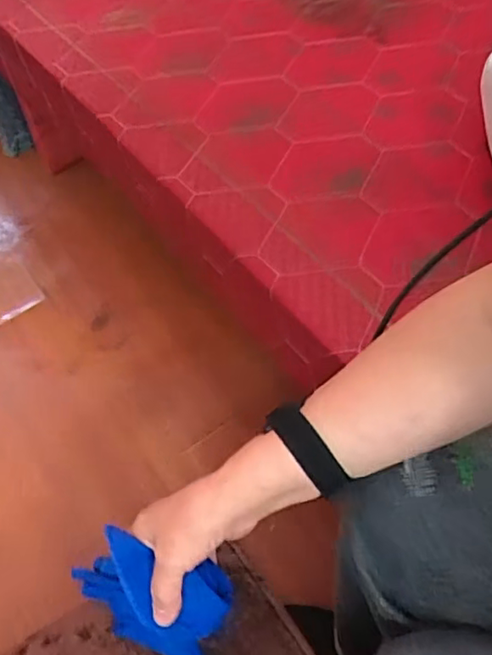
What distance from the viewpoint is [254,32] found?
2.794ft

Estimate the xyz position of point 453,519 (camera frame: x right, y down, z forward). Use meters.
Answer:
(0.131, 0.123, 0.399)

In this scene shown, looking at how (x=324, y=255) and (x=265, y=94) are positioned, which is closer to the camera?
(x=324, y=255)

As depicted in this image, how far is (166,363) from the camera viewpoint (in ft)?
3.323

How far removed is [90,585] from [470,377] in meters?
0.297

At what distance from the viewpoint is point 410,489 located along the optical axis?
0.409 meters

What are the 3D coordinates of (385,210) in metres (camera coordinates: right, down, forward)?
(0.153, -0.130, 0.695)

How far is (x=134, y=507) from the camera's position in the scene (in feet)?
2.879

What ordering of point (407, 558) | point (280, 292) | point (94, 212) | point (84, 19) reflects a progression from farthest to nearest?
point (94, 212) > point (84, 19) > point (280, 292) > point (407, 558)

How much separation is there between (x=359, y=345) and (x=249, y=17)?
1.773 feet

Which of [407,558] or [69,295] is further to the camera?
[69,295]

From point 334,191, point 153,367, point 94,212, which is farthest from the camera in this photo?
point 94,212

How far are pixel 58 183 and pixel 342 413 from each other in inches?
37.68

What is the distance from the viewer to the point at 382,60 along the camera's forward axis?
82.9 centimetres

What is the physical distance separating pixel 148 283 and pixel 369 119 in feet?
1.426

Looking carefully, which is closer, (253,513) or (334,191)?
(253,513)

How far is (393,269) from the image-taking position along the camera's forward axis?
0.647 m

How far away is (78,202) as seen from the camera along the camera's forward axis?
117.0 cm

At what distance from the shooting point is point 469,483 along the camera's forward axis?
402 millimetres

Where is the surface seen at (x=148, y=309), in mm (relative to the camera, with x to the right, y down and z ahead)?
(-167, -30, 1018)

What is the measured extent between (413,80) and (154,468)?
0.644m

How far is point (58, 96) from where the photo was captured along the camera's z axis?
0.839 meters

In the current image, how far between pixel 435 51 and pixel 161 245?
481 millimetres
